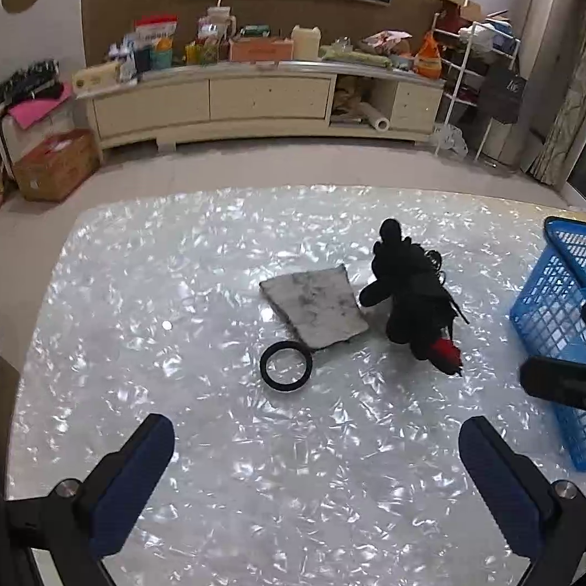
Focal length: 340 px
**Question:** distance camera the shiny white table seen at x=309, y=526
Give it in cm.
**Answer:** 21.6 cm.

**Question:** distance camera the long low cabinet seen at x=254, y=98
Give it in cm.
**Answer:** 124.7 cm.

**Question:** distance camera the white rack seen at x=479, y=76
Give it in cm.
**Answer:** 120.3 cm.

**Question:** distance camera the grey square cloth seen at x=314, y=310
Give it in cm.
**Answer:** 32.5 cm.

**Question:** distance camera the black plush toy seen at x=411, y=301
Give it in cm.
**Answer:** 29.5 cm.

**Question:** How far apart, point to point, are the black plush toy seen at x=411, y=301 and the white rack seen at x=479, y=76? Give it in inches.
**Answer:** 65.6 in.

